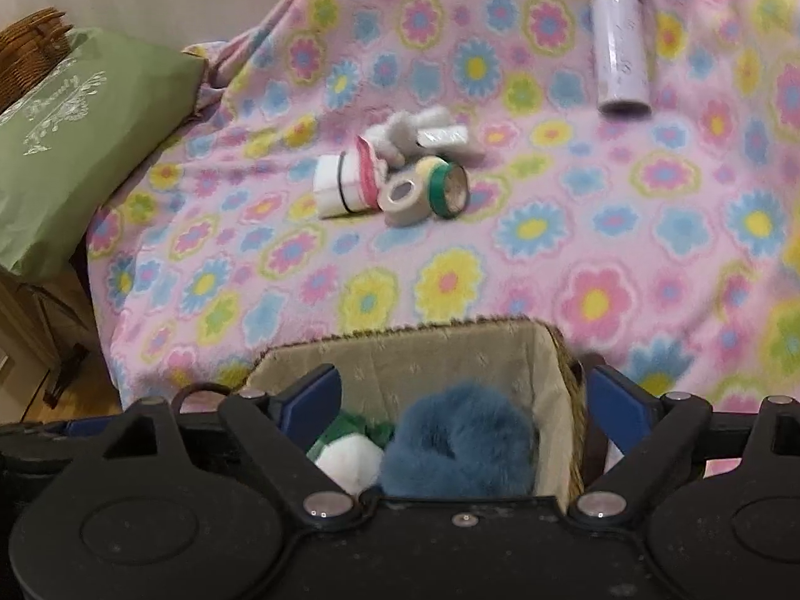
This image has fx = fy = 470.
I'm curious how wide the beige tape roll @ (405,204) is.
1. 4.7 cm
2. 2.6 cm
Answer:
1
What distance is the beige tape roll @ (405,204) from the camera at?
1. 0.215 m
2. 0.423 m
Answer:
2
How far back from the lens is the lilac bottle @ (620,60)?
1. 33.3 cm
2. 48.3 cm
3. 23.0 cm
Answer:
2
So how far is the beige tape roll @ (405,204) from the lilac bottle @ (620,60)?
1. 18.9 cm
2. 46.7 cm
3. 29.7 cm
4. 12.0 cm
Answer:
3
